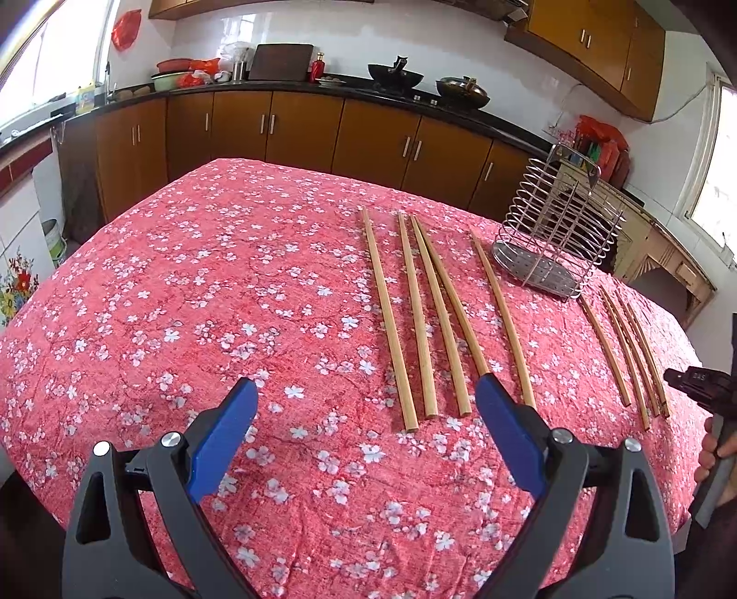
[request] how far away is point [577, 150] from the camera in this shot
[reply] Around 138.1 centimeters.
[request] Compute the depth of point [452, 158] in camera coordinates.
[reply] Around 125.6 centimeters.
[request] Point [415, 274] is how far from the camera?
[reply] Around 25.0 centimeters.
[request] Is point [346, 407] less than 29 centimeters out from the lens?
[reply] Yes.
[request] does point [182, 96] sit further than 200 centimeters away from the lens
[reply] No.
